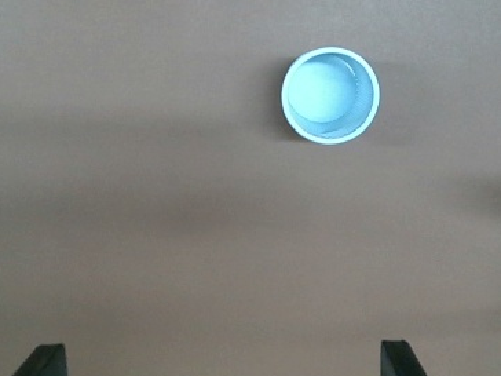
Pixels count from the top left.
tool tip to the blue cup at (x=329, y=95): 44.8cm
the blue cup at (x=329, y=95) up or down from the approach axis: up
